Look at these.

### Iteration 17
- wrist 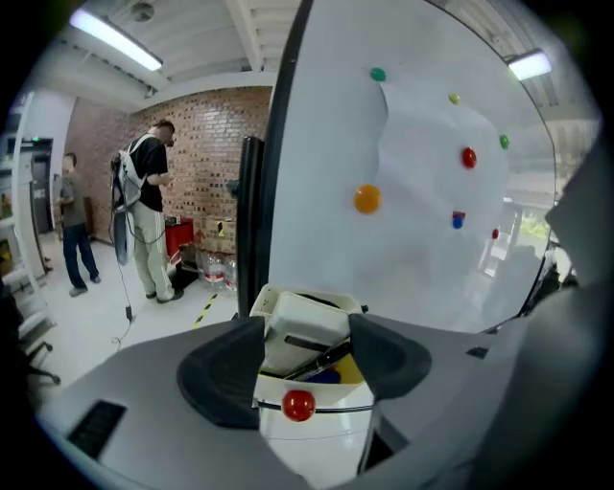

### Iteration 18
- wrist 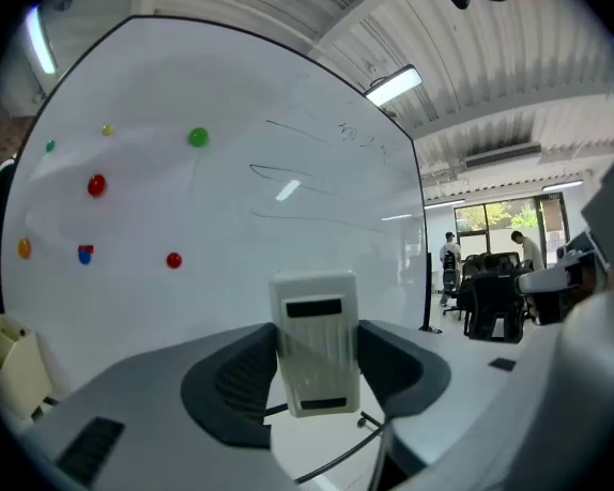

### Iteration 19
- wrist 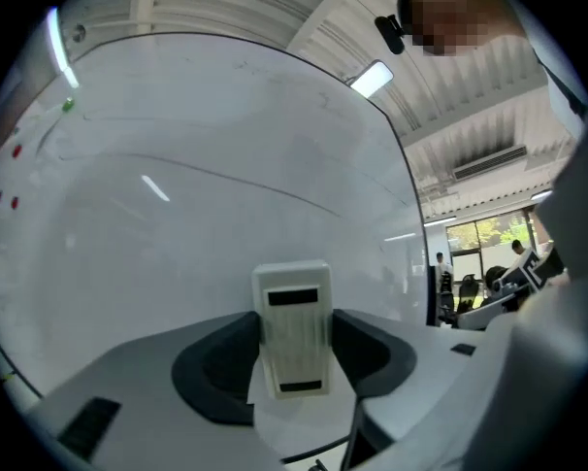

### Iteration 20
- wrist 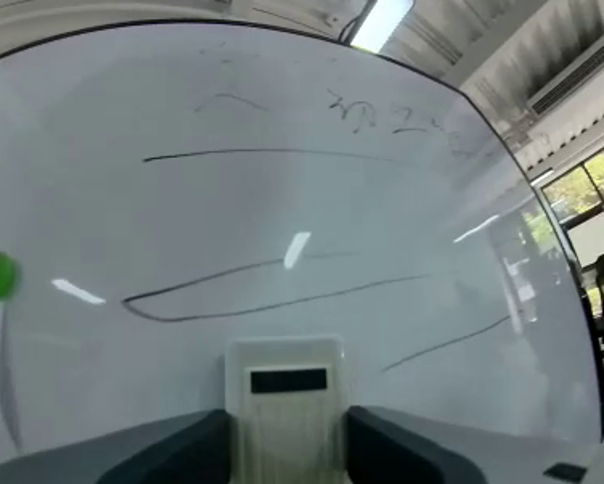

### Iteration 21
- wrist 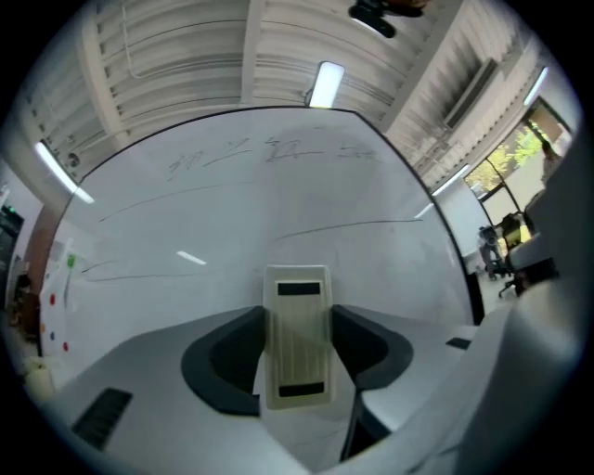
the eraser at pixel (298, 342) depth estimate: 8.8 centimeters
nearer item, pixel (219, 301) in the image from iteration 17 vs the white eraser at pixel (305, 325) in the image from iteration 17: the white eraser at pixel (305, 325) in the image from iteration 17
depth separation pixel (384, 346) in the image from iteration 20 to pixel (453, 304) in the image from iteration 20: 4.4 centimeters
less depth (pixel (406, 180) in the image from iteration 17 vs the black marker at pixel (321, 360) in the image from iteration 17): the black marker at pixel (321, 360) in the image from iteration 17
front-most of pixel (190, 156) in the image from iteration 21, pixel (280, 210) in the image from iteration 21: pixel (280, 210) in the image from iteration 21
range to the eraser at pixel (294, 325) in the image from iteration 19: 9.2 centimeters
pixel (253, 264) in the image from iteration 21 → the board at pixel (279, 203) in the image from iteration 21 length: 9.3 centimeters
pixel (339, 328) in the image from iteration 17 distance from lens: 8.3 centimeters
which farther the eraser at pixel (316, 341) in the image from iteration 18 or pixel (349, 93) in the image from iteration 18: pixel (349, 93) in the image from iteration 18
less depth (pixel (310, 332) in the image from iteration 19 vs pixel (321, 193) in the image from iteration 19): pixel (310, 332) in the image from iteration 19
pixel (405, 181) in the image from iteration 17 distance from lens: 17.6 centimeters
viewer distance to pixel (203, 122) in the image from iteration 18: 25.4 centimeters
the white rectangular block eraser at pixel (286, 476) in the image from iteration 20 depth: 7.3 centimeters
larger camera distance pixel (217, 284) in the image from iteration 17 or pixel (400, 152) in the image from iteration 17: pixel (217, 284) in the image from iteration 17
